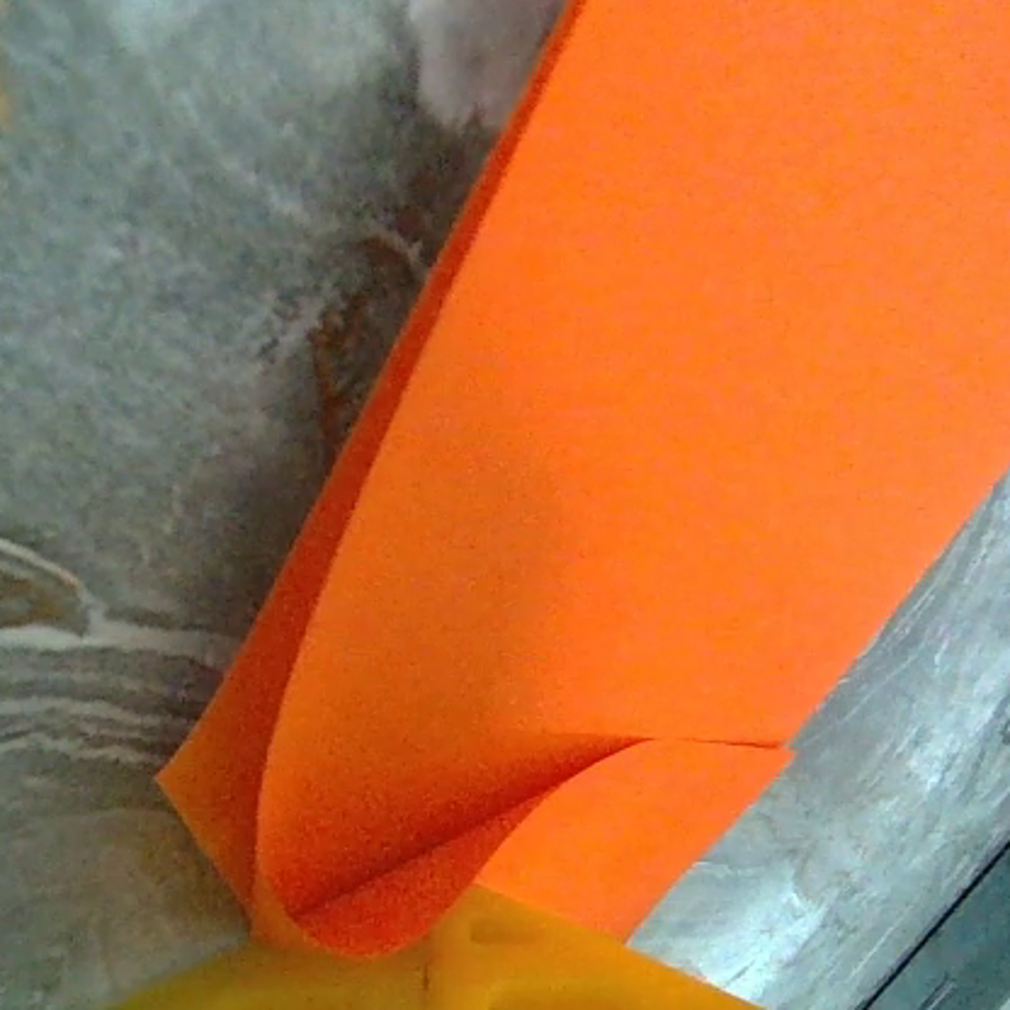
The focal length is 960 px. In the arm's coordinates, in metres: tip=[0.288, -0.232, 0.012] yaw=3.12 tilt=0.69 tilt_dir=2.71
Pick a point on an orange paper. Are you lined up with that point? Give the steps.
Orange paper: pixel (787, 260)
Going straight down, the gripper lands at: (406, 925)
Error right in the image ≈ 0.034 m
Error up in the image ≈ 0.059 m
Image right, in the arm's axes = (cos(yaw), sin(yaw)) = (cos(3.12), sin(3.12)) = (-1.000, 0.022)
Image up, in the arm's axes = (-sin(yaw), cos(yaw)) = (-0.022, -1.000)
Move = error right * image right + error up * image up = 0.034 * (-1.000, 0.022) + 0.059 * (-0.022, -1.000) = (-0.035, -0.058) m
New position = tip + move = (0.288, -0.232) + (-0.035, -0.058) = (0.253, -0.290) m
Length of the move = sqrt((-0.035)^2 + (-0.058)^2) = 0.068 m
Lined up (within 0.02 m)? 0.068 >= 0.02, so no
